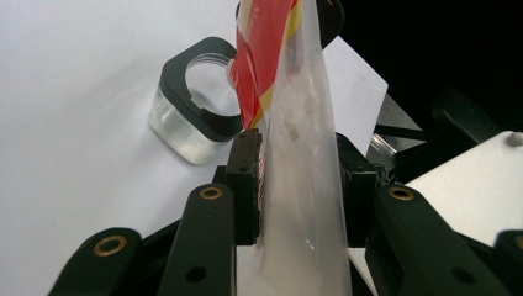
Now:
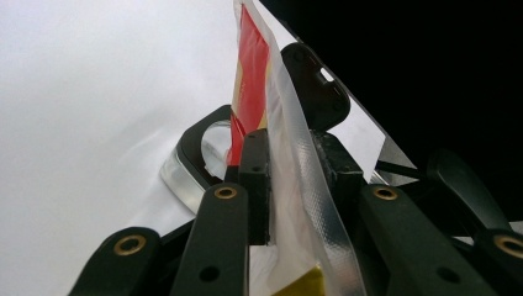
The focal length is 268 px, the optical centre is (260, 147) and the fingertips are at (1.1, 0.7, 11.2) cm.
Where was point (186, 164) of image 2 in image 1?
[172, 99]
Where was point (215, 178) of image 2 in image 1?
[203, 110]
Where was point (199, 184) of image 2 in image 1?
[188, 121]
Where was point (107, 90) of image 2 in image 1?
[85, 39]
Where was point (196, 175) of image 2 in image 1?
[184, 110]
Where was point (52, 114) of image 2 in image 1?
[24, 63]
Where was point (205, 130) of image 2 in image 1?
[188, 63]
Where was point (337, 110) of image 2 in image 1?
[329, 23]
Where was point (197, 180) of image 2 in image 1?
[186, 116]
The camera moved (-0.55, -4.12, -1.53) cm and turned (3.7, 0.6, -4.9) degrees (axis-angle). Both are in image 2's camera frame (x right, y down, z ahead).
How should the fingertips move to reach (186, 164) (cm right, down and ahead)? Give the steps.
Same point in image 1: (172, 99)
Lens distortion: small
With the camera's turn undone = (172, 99) rotated by (-3.7, -0.6, 4.9) degrees = (173, 109)
Shift in y = 109 − 164 = -55 px
Pixels from centre = 109 − 147 = -38 px
Depth = (focal length × move down − pixels from centre × move ahead) / shift = (268 × (-4.12) − (-38) × (-1.53)) / (-55) = (-1104.16 − 58.14) / (-55) = -1162.3 / (-55) = 21.1 cm
Right of the camera = (x − centre x) × depth / focal length = (186 − 260) × 21.1 / 268 = -5.8 cm
Down from the camera = (y − centre y) × depth / focal length = (164 − 147) × 21.1 / 268 = 1.3 cm
Offset = (right, down, depth) − fingertips = (-5.8, 1.3, 21.1) − (1.1, 0.7, 11.2) = (-6.9, 0.6, 9.9) cm
Between the fingers? no
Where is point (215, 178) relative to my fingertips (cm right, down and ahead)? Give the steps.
Same point in image 1: (203, 110)
Lens distortion: small
With the camera's turn undone = (203, 110) rotated by (-3.7, -0.6, 4.9) degrees = (203, 123)
Shift in y = 123 − 178 = -55 px
Pixels from centre = 123 − 147 = -24 px
Depth = (focal length × move down − pixels from centre × move ahead) / shift = (268 × (-4.12) − (-24) × (-1.53)) / (-55) = (-1104.16 − 36.72) / (-55) = -1140.88 / (-55) = 20.7 cm
Right of the camera = (x − centre x) × depth / focal length = (215 − 260) × 20.7 / 268 = -3.5 cm
Down from the camera = (y − centre y) × depth / focal length = (178 − 147) × 20.7 / 268 = 2.4 cm
Offset = (right, down, depth) − fingertips = (-3.5, 2.4, 20.7) − (1.1, 0.7, 11.2) = (-4.6, 1.7, 9.5) cm
Between the fingers? no
